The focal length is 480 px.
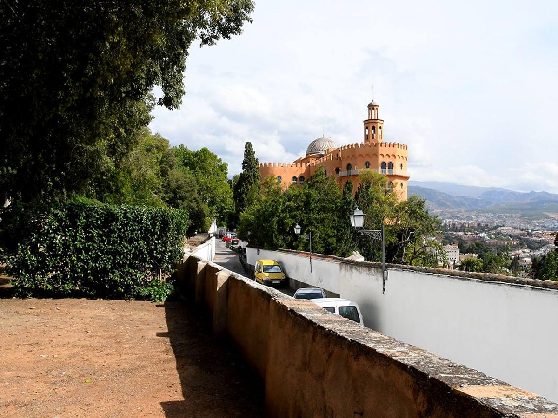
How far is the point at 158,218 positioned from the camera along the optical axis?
44.5ft

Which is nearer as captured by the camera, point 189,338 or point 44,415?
point 44,415

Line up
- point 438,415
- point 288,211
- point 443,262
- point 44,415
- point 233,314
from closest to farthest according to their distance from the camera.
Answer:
point 438,415 → point 44,415 → point 233,314 → point 288,211 → point 443,262

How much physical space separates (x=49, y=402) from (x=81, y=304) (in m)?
6.76

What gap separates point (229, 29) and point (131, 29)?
4.83 m

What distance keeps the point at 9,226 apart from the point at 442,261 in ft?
127

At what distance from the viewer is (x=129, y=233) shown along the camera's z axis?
1312 cm

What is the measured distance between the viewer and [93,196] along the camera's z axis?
2826cm

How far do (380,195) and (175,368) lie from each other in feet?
151

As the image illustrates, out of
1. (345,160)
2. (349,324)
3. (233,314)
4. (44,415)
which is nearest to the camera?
(349,324)

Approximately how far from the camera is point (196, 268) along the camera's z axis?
1259cm

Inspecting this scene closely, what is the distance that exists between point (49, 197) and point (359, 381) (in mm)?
13668

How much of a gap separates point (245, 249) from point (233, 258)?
22.3ft

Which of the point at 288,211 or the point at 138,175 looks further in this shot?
the point at 288,211

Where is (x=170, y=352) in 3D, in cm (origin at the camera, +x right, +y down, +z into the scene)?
(-181, 240, 811)

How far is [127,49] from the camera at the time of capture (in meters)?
10.3

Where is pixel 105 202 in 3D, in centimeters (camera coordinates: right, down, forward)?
(-1039, -40, 2925)

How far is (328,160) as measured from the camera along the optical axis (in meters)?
78.0

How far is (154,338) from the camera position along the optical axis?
29.8 feet

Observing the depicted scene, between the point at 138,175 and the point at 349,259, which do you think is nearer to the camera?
the point at 349,259

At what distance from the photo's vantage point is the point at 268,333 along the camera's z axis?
228 inches

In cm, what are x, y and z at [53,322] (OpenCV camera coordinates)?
(-461, 233, 999)

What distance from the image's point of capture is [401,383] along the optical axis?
273cm
